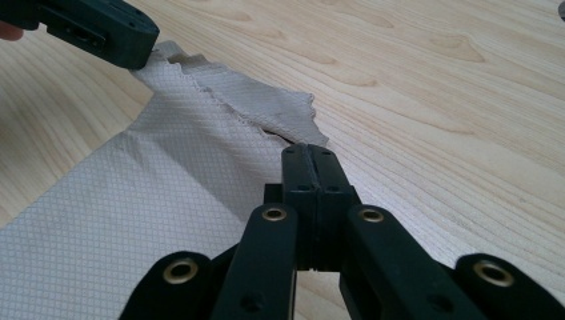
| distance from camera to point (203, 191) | 6.3 inches. |
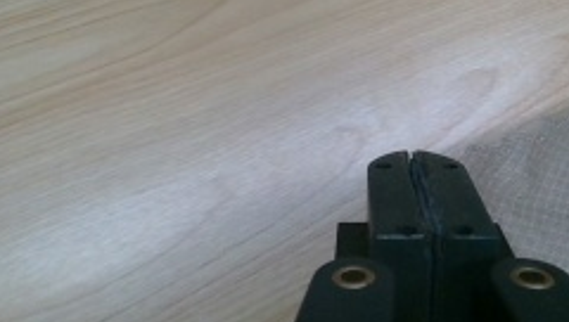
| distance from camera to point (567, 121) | 6.0 inches. |
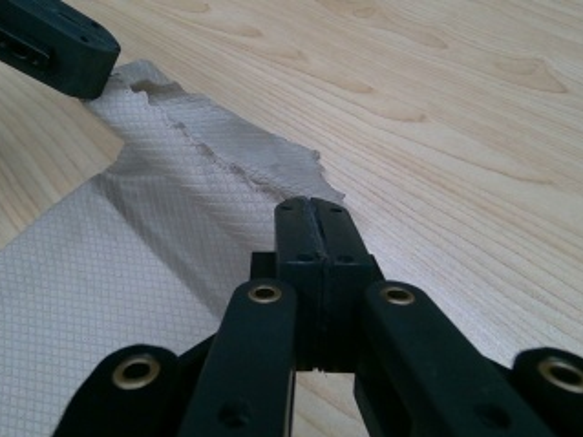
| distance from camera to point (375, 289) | 2.9 inches. |
